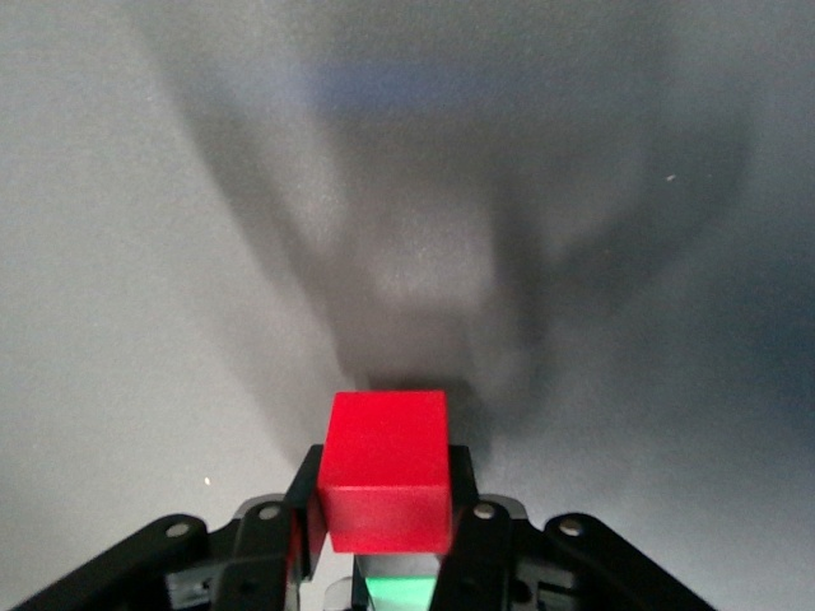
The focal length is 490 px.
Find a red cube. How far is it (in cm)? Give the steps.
Pixel: (383, 483)
Edges: (385, 392), (385, 553)
Size in pixels = 553 - 392 = 161 px
Physical size ≈ 4.4 cm
Distance from the camera = focal length * physical size / size in pixels = 490 * 4.4 / 161 = 13.4 cm
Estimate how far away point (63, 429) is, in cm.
19.4
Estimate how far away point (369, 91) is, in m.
0.116
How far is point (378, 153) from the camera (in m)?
0.125
